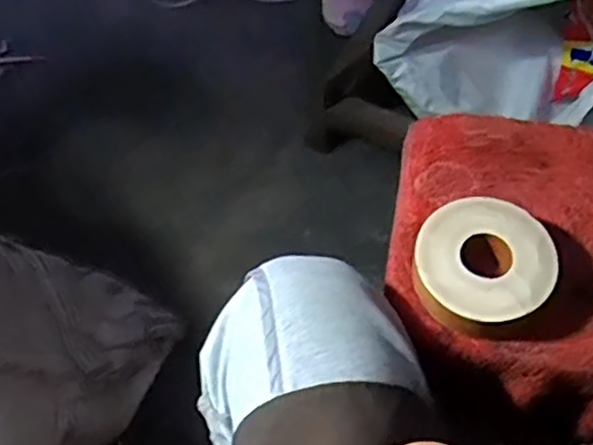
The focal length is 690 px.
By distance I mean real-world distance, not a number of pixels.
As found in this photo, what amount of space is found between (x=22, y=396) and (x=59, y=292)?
0.190m

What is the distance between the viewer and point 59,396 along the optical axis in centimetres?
76.6

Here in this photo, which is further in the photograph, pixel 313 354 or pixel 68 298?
pixel 68 298

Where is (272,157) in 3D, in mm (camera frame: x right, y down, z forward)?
(-36, -97, 1040)

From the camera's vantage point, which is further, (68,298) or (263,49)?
(263,49)

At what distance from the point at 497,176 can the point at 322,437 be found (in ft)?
0.896

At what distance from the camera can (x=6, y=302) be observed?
78.0 centimetres

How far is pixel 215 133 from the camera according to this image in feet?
3.360

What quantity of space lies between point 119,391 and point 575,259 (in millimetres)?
586

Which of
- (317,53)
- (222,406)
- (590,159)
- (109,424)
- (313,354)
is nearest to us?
(313,354)

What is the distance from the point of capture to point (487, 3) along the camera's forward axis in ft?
2.684

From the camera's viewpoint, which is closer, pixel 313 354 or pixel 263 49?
pixel 313 354

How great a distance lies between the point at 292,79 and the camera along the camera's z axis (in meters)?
1.002

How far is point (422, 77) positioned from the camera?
0.972 metres

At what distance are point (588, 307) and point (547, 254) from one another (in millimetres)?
54

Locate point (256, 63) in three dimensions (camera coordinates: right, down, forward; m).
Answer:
(-0.058, -0.232, 1.008)

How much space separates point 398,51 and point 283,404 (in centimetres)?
63.3

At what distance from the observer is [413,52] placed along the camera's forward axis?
960 millimetres

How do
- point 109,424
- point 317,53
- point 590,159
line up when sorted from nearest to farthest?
point 590,159 → point 109,424 → point 317,53

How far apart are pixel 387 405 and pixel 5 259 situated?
58.4 centimetres

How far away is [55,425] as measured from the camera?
745 mm

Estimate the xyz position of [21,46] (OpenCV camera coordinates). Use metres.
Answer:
(-0.492, -0.316, 1.253)

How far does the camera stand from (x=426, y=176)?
22.01 inches
